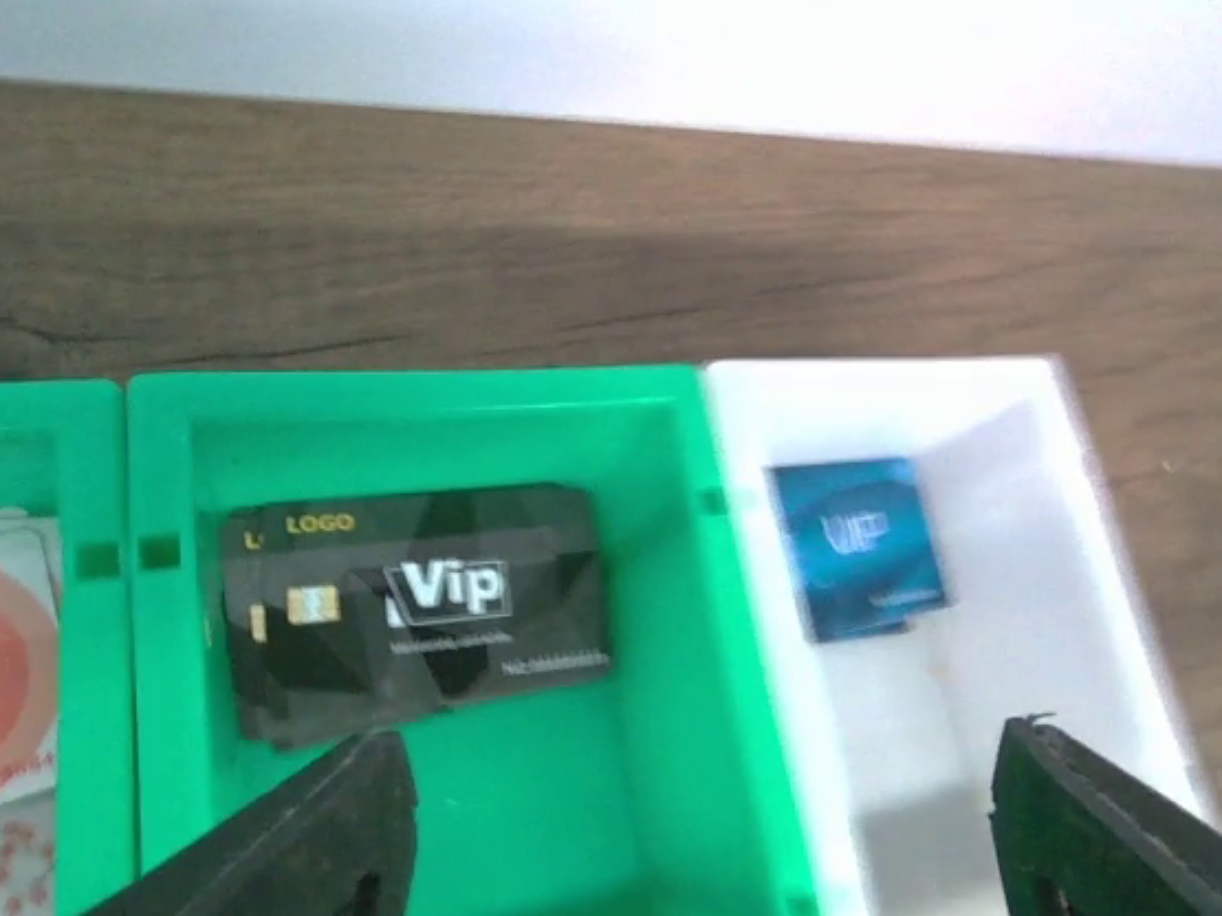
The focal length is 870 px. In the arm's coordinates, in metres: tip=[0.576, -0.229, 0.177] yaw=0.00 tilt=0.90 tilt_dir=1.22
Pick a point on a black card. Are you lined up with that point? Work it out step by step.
Black card: at (412, 608)
Going straight down, the gripper lands at: (472, 804)
Error right in the image ≈ -0.023 m
Error up in the image ≈ 0.047 m
Image right, in the arm's axes = (cos(yaw), sin(yaw)) = (cos(0.00), sin(0.00)) = (1.000, 0.000)
Image up, in the arm's axes = (-sin(yaw), cos(yaw)) = (0.000, 1.000)
Move = error right · image right + error up · image up = -0.023 · (1.000, 0.000) + 0.047 · (0.000, 1.000) = (-0.023, 0.047) m
Target = tip + move = (0.576, -0.229) + (-0.023, 0.047) = (0.553, -0.182) m
Length of the move = √((-0.023)² + 0.047²) = 0.052 m
Lined up (within 0.02 m)? 0.052 ≥ 0.02, so no
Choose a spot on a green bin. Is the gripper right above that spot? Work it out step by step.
Green bin: at (426, 397)
Going straight down, the gripper lands at: (472, 804)
Error right in the image ≈ -0.029 m
Error up in the image ≈ 0.079 m
Image right, in the arm's axes = (cos(yaw), sin(yaw)) = (cos(0.00), sin(0.00)) = (1.000, 0.000)
Image up, in the arm's axes = (-sin(yaw), cos(yaw)) = (0.000, 1.000)
Move = error right · image right + error up · image up = -0.029 · (1.000, 0.000) + 0.079 · (0.000, 1.000) = (-0.029, 0.079) m
Target = tip + move = (0.576, -0.229) + (-0.029, 0.079) = (0.547, -0.150) m
Length of the move = √((-0.029)² + 0.079²) = 0.084 m
Lined up (within 0.02 m)? 0.084 ≥ 0.02, so no
